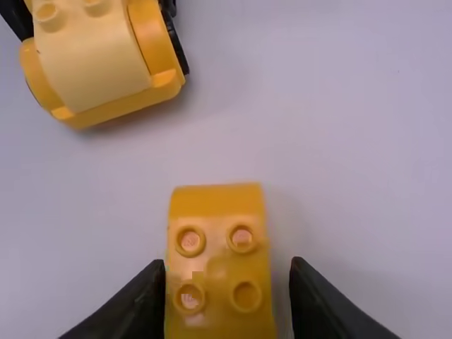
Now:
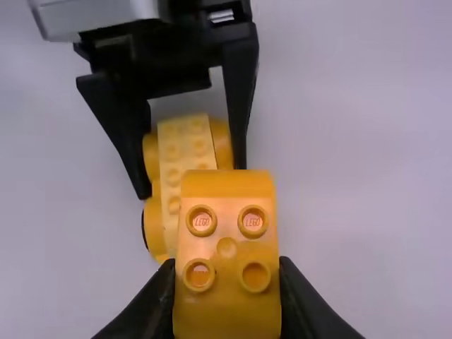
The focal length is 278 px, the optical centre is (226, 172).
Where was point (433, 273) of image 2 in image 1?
[429, 89]
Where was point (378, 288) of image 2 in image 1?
[360, 116]
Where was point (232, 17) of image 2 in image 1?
out of view
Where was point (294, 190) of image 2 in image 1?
[244, 24]
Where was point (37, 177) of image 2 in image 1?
out of view
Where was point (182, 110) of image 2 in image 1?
out of view
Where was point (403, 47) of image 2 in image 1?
out of view
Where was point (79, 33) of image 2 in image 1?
moved
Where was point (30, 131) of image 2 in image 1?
out of view
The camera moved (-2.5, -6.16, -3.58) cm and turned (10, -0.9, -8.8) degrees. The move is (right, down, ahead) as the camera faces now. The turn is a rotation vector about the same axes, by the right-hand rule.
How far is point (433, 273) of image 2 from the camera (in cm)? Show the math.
In image 1: (429, 89)
Lens distortion: small
Corrected for the turn = (429, 89) rotated by (-10, 0.9, 8.8) degrees = (437, 170)
Shift in y = 170 − 273 = -103 px
Pixels from centre = 170 − 172 = -2 px
Depth = (focal length × move down − pixels from centre × move ahead) ÷ shift = (278 × (-6.16) − (-2) × (-3.58)) ÷ (-103) = (-1712.48 − 7.16) ÷ (-103) = -1719.64 ÷ (-103) = 16.7 cm
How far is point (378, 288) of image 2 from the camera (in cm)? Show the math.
In image 1: (360, 116)
Lens distortion: small
Corrected for the turn = (360, 116) rotated by (-10, 0.9, 8.8) degrees = (367, 186)
Shift in y = 186 − 288 = -102 px
Pixels from centre = 186 − 172 = 14 px
Depth = (focal length × move down − pixels from centre × move ahead) ÷ shift = (278 × (-6.16) − 14 × (-3.58)) ÷ (-102) = (-1712.48 − (-50.12)) ÷ (-102) = -1662.36 ÷ (-102) = 16.3 cm
